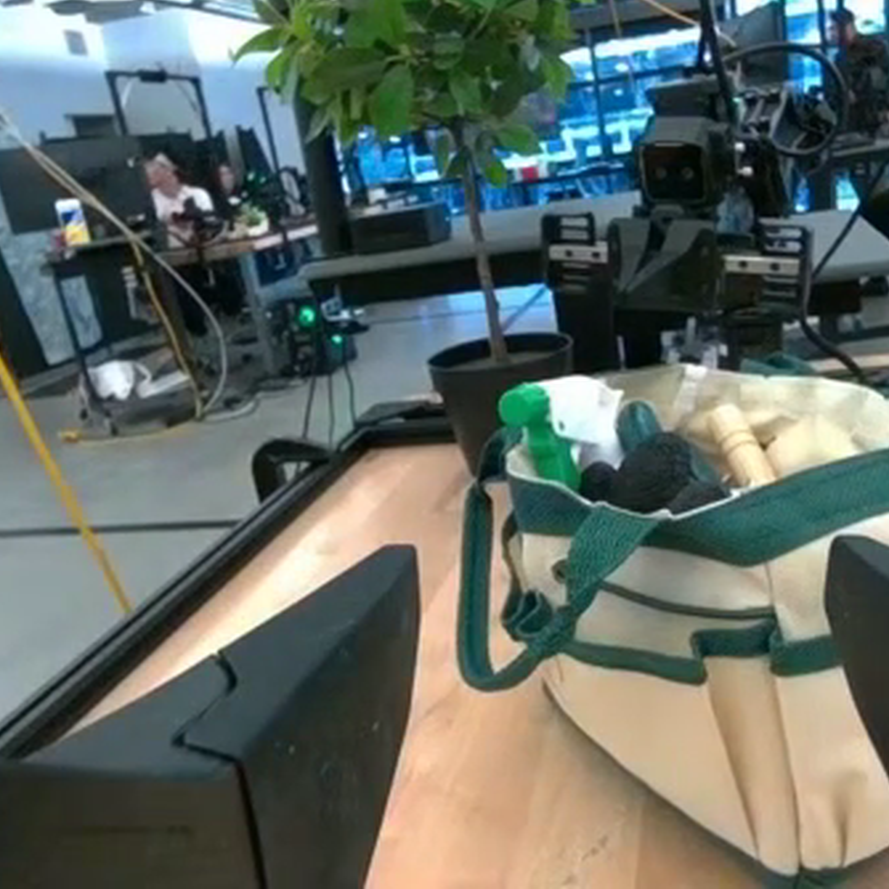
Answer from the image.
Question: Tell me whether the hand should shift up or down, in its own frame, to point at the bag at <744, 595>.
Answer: down

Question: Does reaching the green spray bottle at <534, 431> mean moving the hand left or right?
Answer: left

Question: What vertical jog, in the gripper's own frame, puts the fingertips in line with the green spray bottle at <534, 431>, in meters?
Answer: 0.056 m down

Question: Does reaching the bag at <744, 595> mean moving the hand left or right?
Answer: right

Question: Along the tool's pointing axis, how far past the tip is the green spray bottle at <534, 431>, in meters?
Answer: 0.198 m

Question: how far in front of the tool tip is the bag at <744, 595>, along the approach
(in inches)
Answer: 4.5 in

